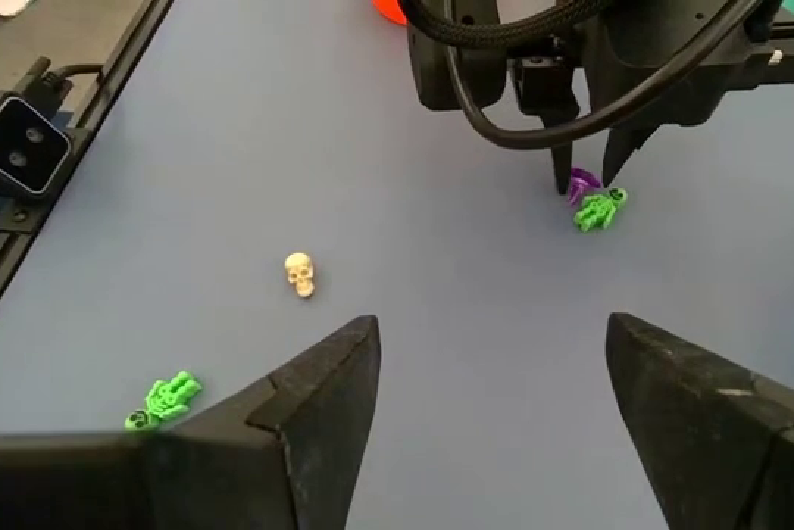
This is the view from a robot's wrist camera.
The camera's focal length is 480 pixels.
(1) In image terms, which way, left or right, should the gripper shift to go from the green skeleton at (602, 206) over to the cream skull?
Solution: Left.
(2) Consider two statements: the cream skull is to the right of the green skeleton, and the cream skull is to the left of the green skeleton. Which statement fails, the second claim or the first claim?
Solution: The first claim.
